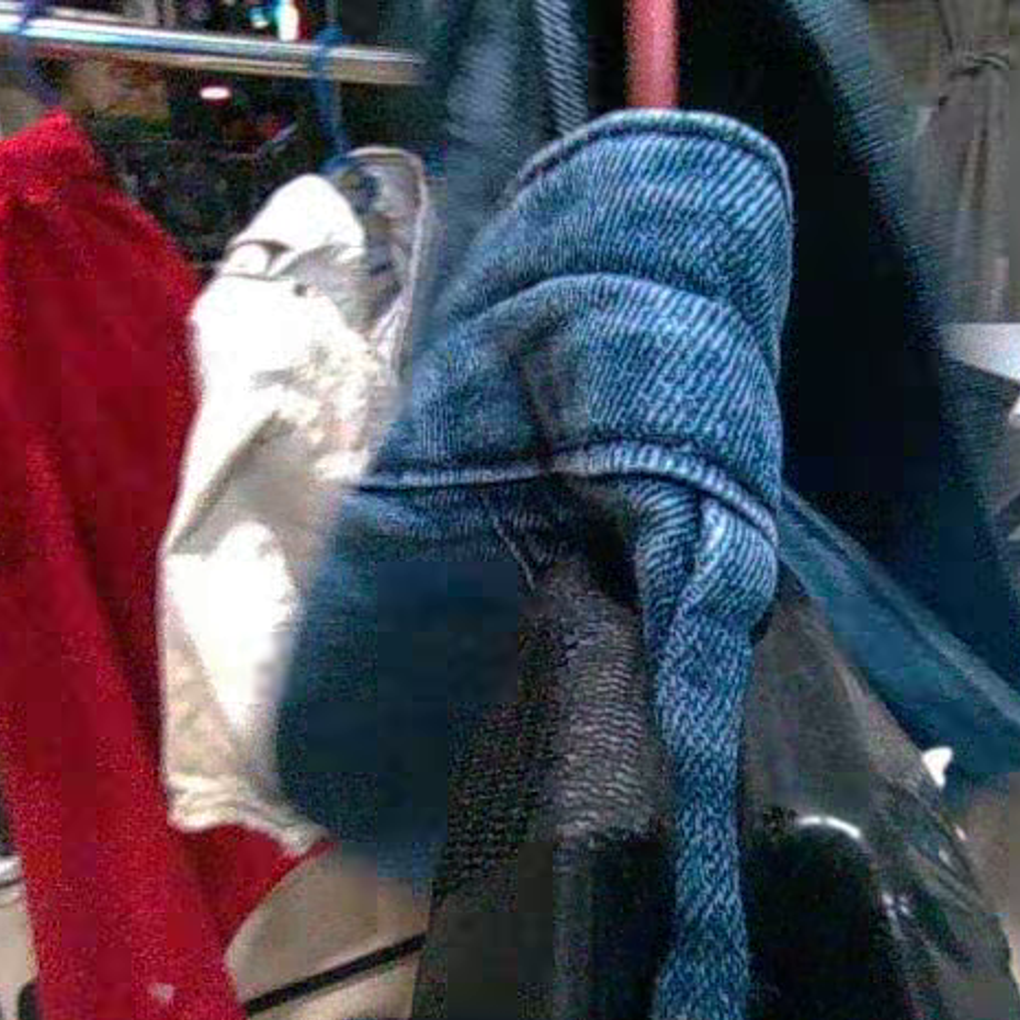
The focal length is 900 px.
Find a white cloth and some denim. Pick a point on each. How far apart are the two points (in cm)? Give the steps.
White cloth: pixel (297, 319), depth ≈ 49.3 cm
Denim: pixel (591, 400), depth ≈ 7.7 cm
Gap in the image plane ≈ 19.3 cm
Depth gap = 49.3 − 7.7 = 41.6 cm
Distance = √(gap in the image plane² + depth gap²) = √(19.3² + 41.6²) = 45.9 cm
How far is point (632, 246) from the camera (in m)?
0.08
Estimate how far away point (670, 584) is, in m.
0.07
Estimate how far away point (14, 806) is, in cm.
52.9
